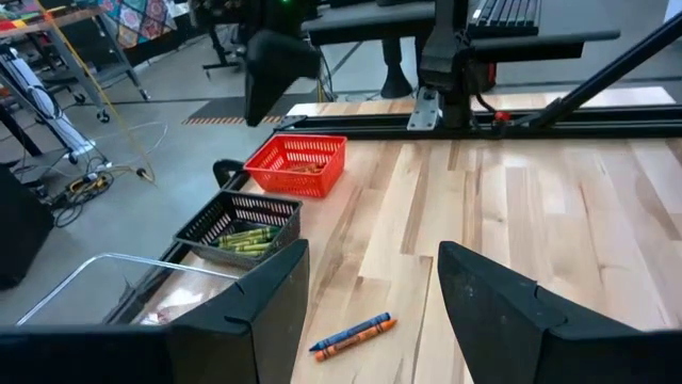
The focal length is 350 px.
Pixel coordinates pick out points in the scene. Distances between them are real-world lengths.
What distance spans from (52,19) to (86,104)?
1.345 metres

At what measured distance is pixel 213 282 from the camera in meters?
0.467

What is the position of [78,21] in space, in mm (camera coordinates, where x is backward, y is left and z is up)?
(-3663, 2850, 1857)

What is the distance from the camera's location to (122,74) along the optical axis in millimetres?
4074

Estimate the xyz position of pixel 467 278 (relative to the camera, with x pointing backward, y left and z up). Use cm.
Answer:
(-8.5, -3.0, -2.1)

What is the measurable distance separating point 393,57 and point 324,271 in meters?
2.520

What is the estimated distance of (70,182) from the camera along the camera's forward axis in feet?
8.614

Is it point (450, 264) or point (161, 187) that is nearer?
point (450, 264)

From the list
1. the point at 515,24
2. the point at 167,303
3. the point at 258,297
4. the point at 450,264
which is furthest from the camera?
the point at 515,24

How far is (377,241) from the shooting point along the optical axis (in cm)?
46.8

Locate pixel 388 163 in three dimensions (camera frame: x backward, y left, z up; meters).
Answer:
(-0.608, -0.078, 0.055)

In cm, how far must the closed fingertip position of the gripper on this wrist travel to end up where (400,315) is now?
29.5

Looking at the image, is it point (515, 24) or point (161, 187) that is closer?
point (515, 24)

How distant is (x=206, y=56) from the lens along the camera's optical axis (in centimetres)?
489.4

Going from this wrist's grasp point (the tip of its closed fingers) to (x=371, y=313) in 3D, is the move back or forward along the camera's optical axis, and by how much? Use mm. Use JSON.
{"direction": "forward", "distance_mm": 275}

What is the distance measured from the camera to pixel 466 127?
616mm

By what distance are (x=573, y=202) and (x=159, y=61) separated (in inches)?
238.13

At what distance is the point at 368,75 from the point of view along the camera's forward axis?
10.387ft

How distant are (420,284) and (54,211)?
293.5 centimetres

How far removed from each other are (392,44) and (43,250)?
2694mm

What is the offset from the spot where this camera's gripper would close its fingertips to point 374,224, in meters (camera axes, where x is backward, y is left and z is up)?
(-0.386, -0.034, -0.023)

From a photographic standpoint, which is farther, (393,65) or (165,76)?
(165,76)

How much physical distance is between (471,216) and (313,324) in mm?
253

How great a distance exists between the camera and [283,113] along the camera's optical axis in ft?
9.638

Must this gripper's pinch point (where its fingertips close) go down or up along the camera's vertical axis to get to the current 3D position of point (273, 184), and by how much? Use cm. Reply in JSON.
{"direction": "up", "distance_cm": 3.8}

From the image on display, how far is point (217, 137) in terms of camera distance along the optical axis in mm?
2850

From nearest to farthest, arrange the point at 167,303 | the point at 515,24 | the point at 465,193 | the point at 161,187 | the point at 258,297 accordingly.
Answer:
1. the point at 258,297
2. the point at 167,303
3. the point at 465,193
4. the point at 515,24
5. the point at 161,187
